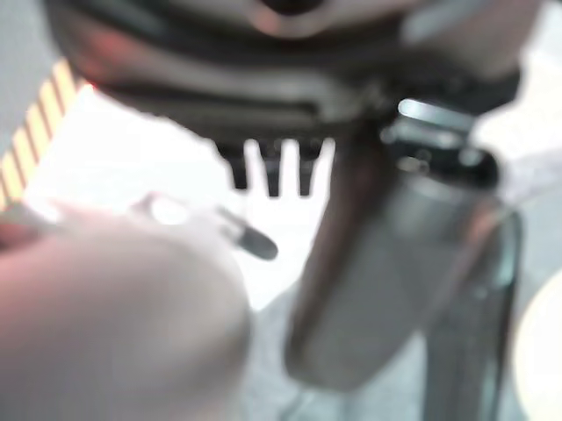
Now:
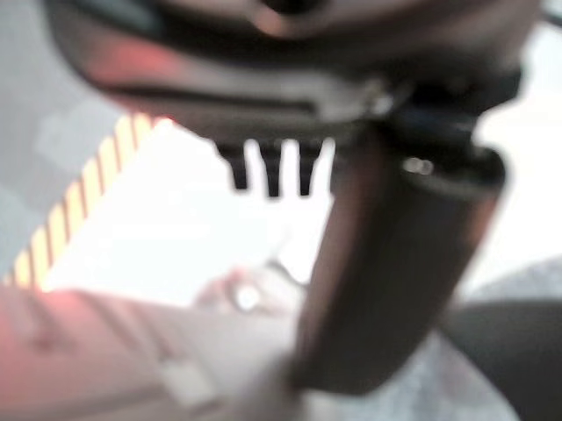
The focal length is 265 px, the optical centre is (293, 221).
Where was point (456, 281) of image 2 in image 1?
on the gripper
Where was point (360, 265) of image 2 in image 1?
on the gripper
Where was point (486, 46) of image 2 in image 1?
on the gripper
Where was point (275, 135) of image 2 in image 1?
on the gripper
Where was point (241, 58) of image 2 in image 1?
on the gripper
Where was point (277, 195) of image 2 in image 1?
on the gripper
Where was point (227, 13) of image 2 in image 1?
on the gripper
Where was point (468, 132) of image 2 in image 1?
on the gripper
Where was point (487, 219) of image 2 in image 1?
on the gripper
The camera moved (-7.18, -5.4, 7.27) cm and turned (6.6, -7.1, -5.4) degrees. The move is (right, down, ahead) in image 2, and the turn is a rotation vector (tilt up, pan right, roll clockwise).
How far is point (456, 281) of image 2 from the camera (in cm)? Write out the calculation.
Match in image 1: it moves with the camera, so can't triangulate
Depth ≈ 6.0 cm
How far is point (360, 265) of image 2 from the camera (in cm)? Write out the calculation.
Match in image 1: it moves with the camera, so can't triangulate
Depth ≈ 6.1 cm
